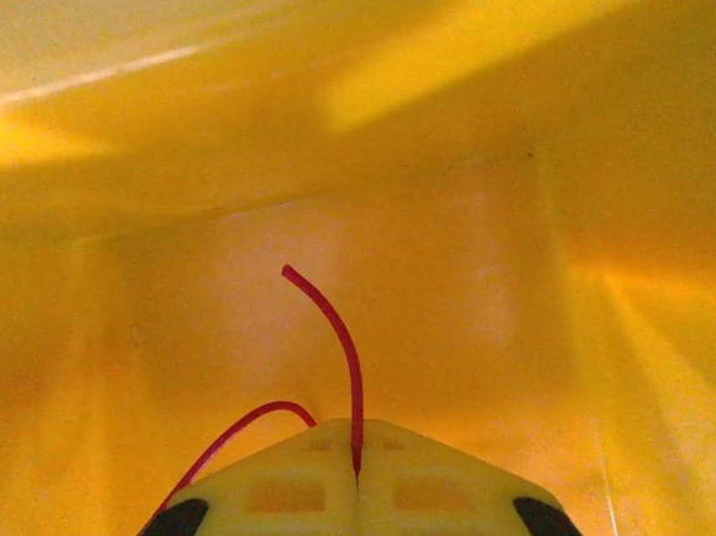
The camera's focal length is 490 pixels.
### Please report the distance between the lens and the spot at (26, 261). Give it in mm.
About 85 millimeters.

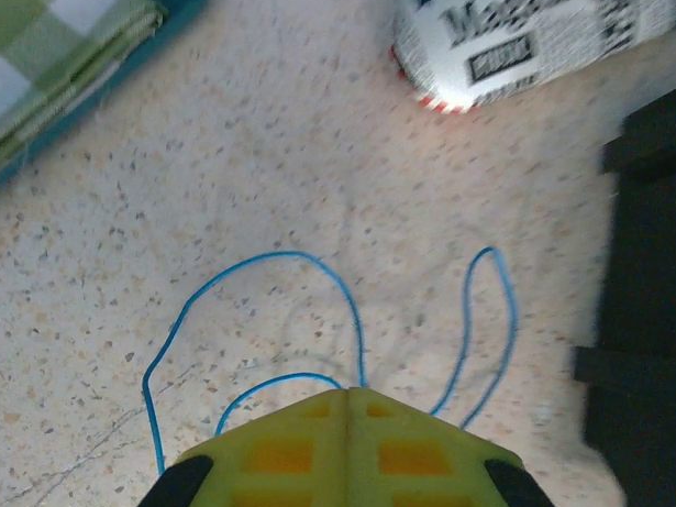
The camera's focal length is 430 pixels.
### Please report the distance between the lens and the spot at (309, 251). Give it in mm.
About 170 millimeters.

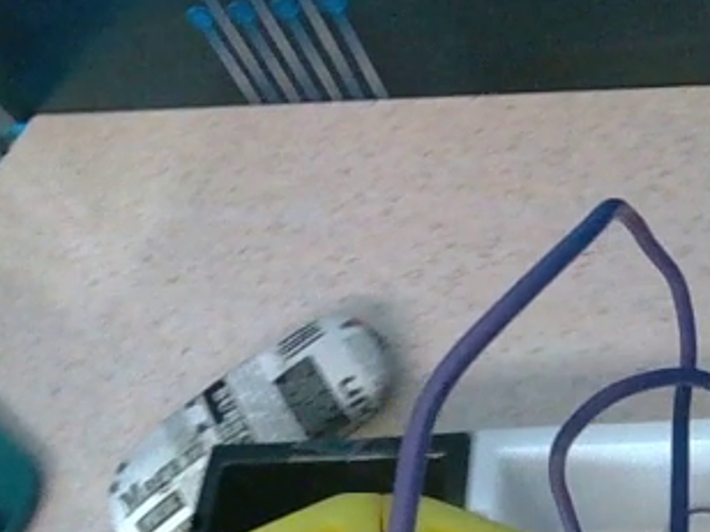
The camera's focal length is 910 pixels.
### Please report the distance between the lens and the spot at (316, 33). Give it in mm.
About 582 millimeters.

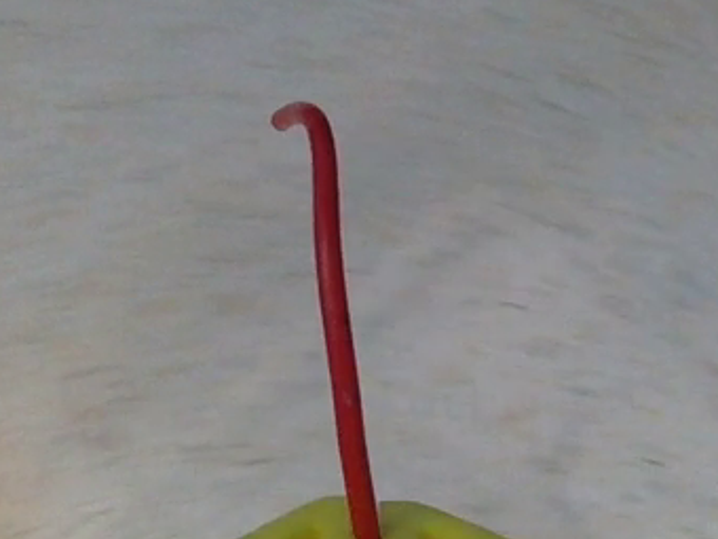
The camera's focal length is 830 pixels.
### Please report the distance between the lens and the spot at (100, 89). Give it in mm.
About 278 millimeters.

